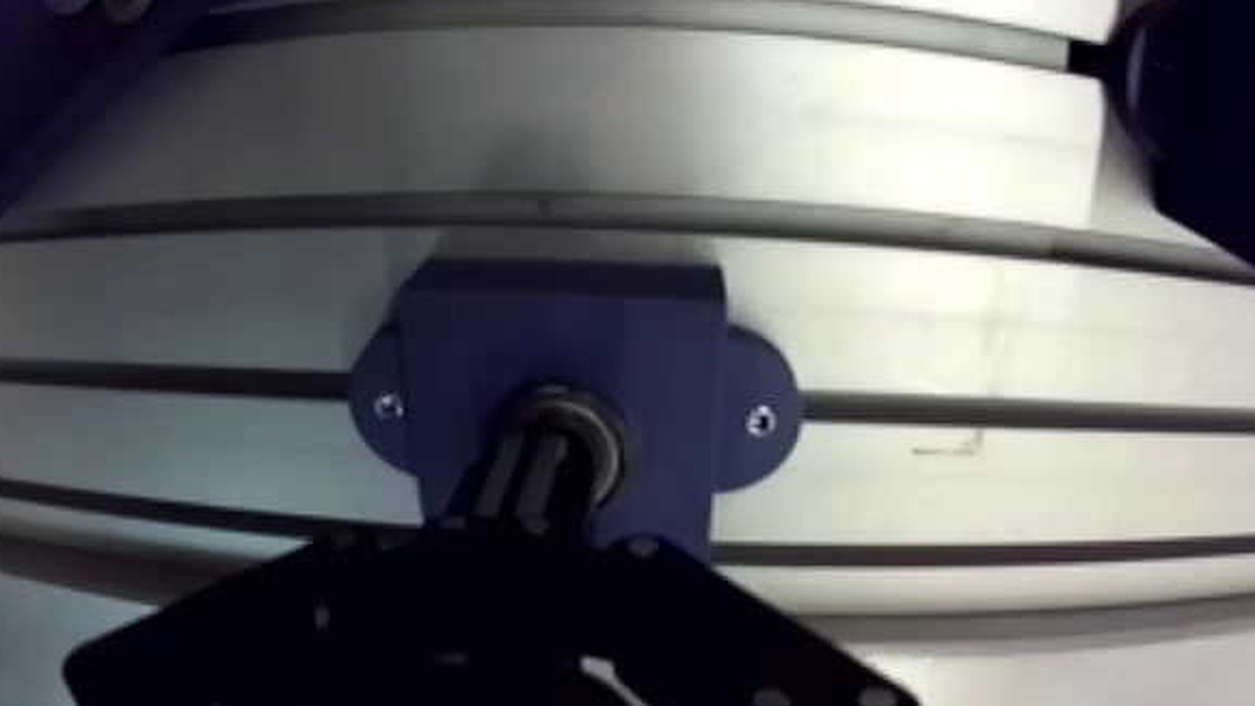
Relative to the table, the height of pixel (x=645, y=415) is 2.6 cm.
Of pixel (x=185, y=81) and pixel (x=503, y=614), pixel (x=185, y=81) is lower.
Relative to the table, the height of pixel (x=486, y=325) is 2.5 cm.
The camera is 19.6 cm above the table.
